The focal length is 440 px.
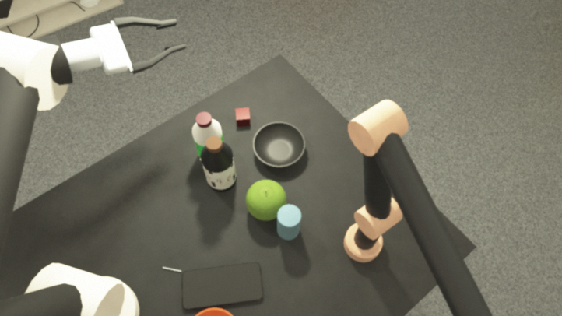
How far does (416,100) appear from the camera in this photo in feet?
6.863

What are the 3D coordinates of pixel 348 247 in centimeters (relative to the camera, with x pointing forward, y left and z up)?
(86.3, -13.2, -17.6)

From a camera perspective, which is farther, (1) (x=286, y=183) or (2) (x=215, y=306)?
(1) (x=286, y=183)

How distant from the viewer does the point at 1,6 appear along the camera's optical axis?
212.8cm

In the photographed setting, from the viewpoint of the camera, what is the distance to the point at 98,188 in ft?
3.112

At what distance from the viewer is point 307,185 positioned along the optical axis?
3.149 feet

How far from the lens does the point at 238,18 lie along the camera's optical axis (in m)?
2.331

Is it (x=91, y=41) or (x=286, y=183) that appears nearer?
(x=91, y=41)

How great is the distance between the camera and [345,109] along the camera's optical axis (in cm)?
206.1

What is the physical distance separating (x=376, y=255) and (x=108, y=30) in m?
0.644

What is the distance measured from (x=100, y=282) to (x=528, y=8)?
2.600 metres

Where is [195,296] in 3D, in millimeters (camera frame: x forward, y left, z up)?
(837, 160, -262)

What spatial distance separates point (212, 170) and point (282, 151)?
0.196 meters

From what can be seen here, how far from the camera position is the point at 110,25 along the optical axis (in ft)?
2.487

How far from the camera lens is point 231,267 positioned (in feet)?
2.837

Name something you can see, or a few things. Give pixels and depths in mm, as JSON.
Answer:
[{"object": "bottle", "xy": [219, 165], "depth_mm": 849}, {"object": "block", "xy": [243, 117], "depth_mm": 1005}, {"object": "cylinder", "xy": [289, 222], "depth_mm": 836}, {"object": "bowl", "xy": [279, 144], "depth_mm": 1003}]

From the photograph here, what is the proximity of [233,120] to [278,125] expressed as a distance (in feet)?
0.373

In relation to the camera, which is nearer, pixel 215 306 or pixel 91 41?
pixel 91 41
